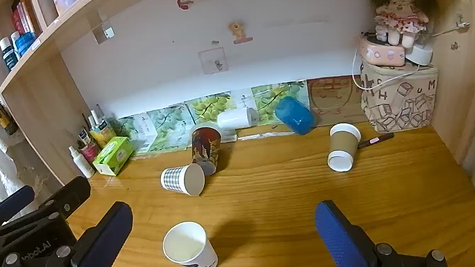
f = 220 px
Give your best guess for how wide the white paper cup near column 186, row 179 is. 0.057 m
quick check: the green tissue box or the printed cup near column 345, row 135 closer to cam? the printed cup
Can you estimate how far the printed cup near column 345, row 135 is from the green tissue box near column 117, row 152? 0.642 m
Measure the white paper cup near column 186, row 179 for me, longest side. 0.102 m
The white paper cup near column 186, row 179 — depth? 0.454 m
